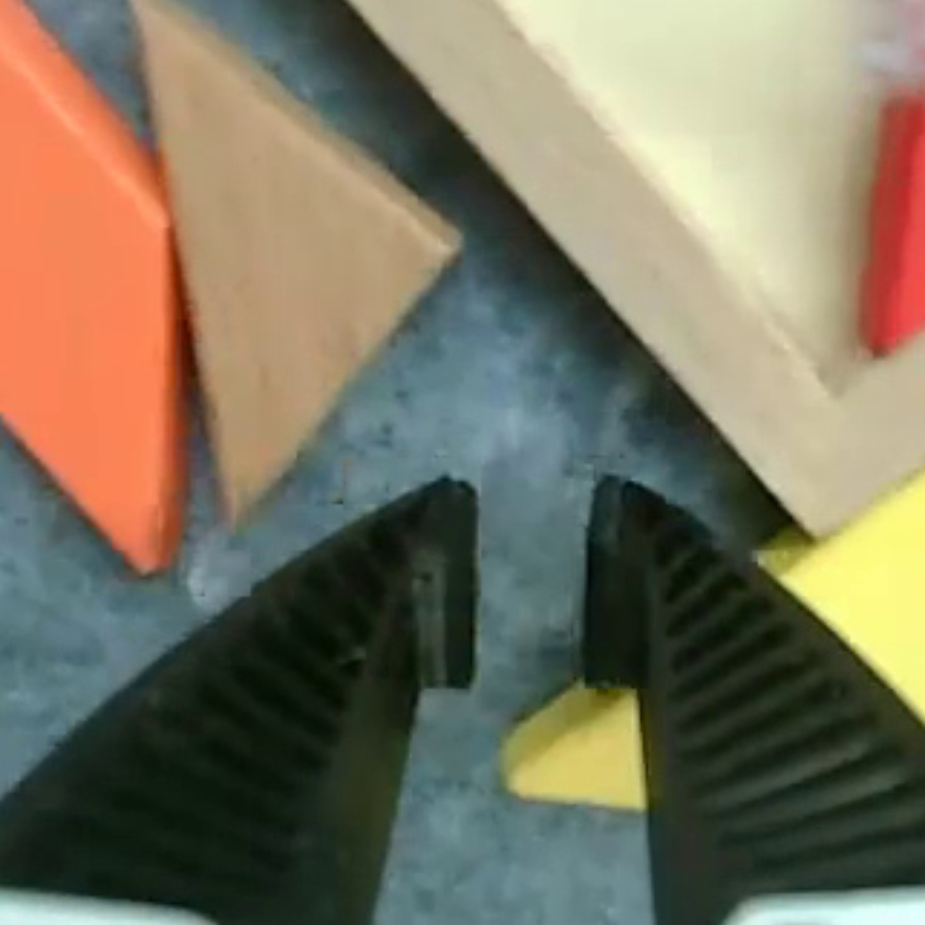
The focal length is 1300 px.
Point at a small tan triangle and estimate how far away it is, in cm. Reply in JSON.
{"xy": [306, 246], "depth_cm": 11.3}
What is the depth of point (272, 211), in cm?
11.3
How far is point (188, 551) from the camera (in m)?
0.130
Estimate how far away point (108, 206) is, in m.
0.113
